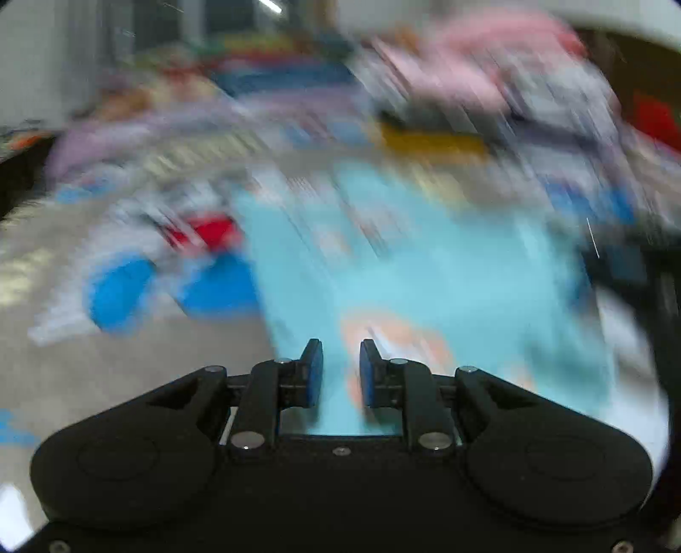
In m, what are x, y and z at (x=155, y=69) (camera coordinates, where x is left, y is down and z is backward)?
(0.975, -1.067, -1.189)

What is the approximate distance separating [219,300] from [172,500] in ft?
0.73

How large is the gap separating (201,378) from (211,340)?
135mm

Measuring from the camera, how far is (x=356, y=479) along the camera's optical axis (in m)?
0.05

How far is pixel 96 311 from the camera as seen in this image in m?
0.23

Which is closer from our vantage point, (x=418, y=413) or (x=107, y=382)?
(x=418, y=413)

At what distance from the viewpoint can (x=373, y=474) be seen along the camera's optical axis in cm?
5.1

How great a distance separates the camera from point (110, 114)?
1080 mm

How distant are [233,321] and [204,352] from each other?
0.115 ft

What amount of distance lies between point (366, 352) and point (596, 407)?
16.8 cm

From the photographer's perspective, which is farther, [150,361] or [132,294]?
[132,294]

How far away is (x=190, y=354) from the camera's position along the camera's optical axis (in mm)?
197

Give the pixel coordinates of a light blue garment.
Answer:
(426, 272)

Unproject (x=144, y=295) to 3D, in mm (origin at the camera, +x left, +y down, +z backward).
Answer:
(182, 20, -251)

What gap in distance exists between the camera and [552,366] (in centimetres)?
17.3

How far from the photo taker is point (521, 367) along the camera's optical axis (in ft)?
0.57

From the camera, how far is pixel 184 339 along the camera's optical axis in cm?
20.9
